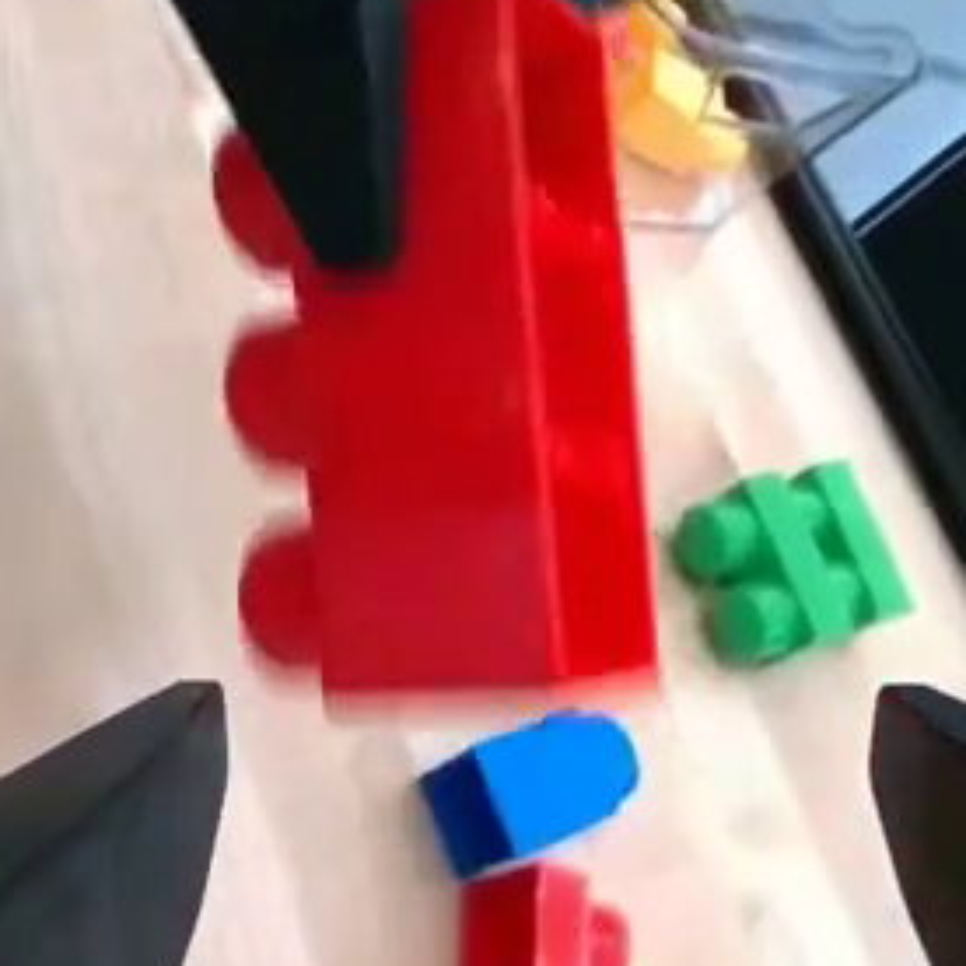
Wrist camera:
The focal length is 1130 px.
Suppose a haze effect is added that grows stronger toward the bottom of the picture; which of the blue block at pixel x=540, y=782 or the small green studded plastic block at pixel x=778, y=551 looks hazier?
a) the small green studded plastic block
b) the blue block
b) the blue block
If the image were flipped top-to-bottom, would the small green studded plastic block at pixel x=778, y=551 lie to the right or left of the blue block at pixel x=540, y=782?
a) left
b) right
b) right
Is the horizontal gap from the small green studded plastic block at pixel x=778, y=551 to the left edge bigger than half the image width?
a) yes
b) no
a) yes
